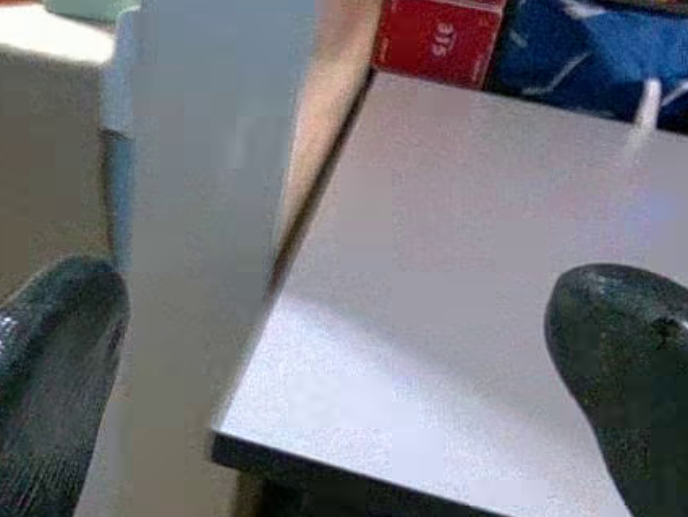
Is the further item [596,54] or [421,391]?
[596,54]

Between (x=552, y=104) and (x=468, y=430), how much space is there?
699mm

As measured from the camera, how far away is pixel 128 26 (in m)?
0.333

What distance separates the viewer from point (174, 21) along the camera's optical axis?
1.083 ft

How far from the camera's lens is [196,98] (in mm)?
348

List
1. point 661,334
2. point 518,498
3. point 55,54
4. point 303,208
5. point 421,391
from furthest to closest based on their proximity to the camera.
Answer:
point 303,208 → point 55,54 → point 421,391 → point 518,498 → point 661,334

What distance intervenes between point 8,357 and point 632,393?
0.074m

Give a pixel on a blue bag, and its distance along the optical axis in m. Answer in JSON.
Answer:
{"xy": [612, 44], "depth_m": 0.815}

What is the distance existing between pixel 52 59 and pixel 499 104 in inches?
22.60

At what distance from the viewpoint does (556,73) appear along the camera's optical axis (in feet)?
2.800

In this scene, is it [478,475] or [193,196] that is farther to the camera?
[193,196]

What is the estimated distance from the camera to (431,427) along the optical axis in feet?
0.873

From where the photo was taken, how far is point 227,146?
1.177ft

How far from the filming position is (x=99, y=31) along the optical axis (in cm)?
42.4

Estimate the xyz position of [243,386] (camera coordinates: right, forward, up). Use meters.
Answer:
(-0.041, 0.266, -0.052)

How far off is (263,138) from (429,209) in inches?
6.13

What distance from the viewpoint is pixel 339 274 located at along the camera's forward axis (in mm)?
359

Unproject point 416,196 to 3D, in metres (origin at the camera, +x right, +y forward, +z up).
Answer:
(0.052, 0.482, 0.045)
